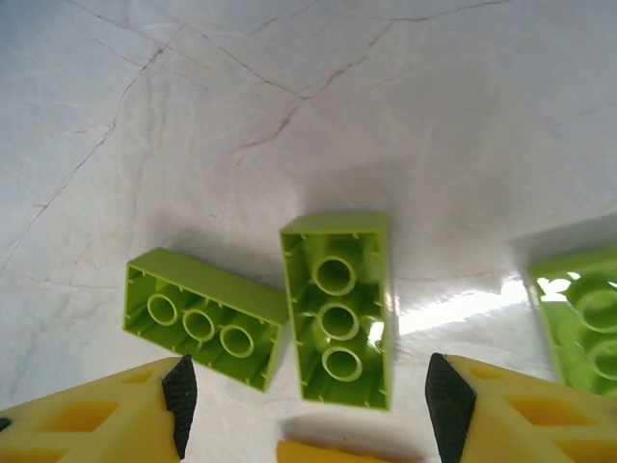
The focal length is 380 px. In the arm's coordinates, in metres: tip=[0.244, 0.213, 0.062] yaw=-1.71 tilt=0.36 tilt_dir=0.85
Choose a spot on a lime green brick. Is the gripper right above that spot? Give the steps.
Lime green brick: pixel (575, 286)
Going straight down, the gripper lands at: (339, 316)
Error right in the picture: about 0.067 m
Error up in the picture: about 0.013 m
Picture right, in the arm's axes = (cos(yaw), sin(yaw)) = (cos(-1.71), sin(-1.71)) = (-0.139, -0.990)
Picture up, in the arm's axes = (-sin(yaw), cos(yaw)) = (0.990, -0.139)
Move = error right * picture right + error up * picture up = 0.067 * (-0.139, -0.990) + 0.013 * (0.990, -0.139) = (0.004, -0.068) m
New position = tip + move = (0.244, 0.213) + (0.004, -0.068) = (0.248, 0.145) m
Length of the move = sqrt(0.004^2 + (-0.068)^2) = 0.068 m
Lined up (within 0.02 m)? 0.068 >= 0.02, so no
